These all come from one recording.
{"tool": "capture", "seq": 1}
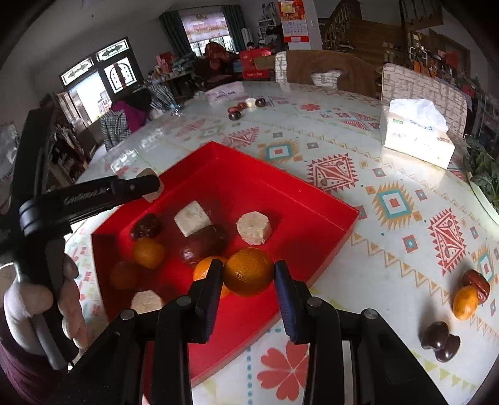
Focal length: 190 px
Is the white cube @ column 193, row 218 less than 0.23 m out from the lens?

yep

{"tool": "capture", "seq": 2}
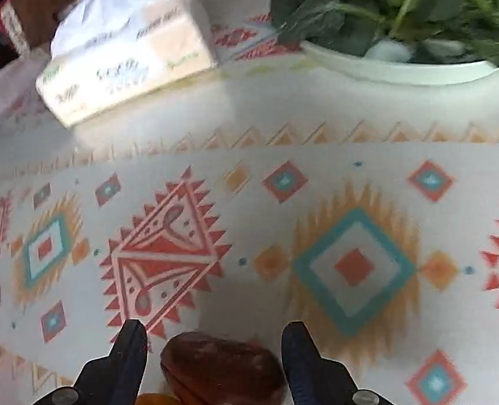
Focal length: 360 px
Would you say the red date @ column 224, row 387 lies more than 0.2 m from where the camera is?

nope

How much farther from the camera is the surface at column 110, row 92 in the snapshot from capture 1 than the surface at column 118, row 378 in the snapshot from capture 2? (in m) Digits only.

2.994

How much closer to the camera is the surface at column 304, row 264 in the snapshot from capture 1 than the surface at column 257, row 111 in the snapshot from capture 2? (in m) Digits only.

0.052

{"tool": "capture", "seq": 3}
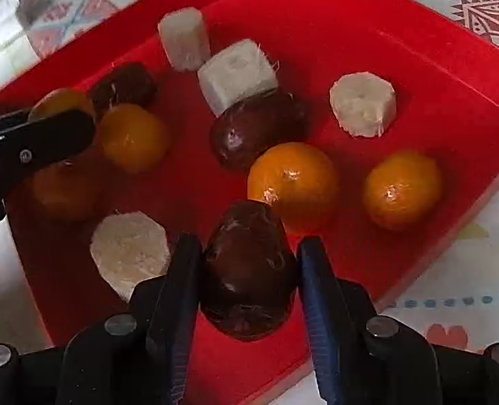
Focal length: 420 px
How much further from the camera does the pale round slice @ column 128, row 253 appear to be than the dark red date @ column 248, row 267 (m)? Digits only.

0.049

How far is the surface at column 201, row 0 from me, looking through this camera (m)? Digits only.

0.271

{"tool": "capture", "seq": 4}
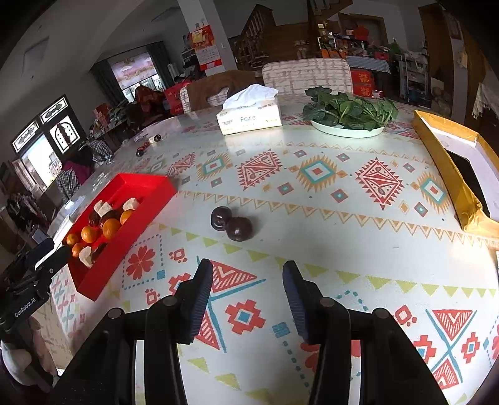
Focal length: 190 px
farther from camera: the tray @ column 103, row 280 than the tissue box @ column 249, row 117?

nope

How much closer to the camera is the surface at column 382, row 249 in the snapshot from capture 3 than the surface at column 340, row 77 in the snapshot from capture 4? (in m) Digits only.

0.430

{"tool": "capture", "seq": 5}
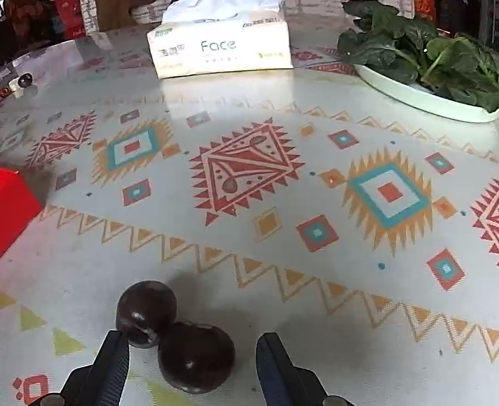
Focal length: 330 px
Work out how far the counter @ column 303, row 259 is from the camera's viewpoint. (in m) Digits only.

0.155

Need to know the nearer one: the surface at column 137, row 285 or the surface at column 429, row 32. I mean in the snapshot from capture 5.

surface at column 137, row 285

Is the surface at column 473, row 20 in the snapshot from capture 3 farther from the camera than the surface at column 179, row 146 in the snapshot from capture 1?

nope

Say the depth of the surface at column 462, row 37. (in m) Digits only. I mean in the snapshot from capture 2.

0.148

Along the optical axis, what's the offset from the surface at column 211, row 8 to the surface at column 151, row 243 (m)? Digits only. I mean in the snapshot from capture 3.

-0.113

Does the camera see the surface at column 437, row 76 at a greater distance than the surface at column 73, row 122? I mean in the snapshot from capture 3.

yep

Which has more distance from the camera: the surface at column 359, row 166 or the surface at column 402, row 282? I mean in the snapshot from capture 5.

surface at column 359, row 166

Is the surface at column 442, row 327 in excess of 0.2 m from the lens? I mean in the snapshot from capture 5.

nope

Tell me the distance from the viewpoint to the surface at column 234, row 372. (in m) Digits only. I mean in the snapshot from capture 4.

0.117

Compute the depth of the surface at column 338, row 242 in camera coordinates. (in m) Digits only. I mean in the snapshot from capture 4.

0.173

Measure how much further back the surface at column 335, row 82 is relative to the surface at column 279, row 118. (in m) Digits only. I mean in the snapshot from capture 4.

0.255

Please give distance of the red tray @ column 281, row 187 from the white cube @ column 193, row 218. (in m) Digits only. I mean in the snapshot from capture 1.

0.103

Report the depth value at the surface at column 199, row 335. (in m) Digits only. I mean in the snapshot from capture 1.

0.066

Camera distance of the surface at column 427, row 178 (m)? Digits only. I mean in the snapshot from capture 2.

0.151

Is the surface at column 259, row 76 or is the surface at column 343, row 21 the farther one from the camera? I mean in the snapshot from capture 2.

surface at column 259, row 76

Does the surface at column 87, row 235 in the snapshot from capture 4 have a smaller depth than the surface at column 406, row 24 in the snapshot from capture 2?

nope

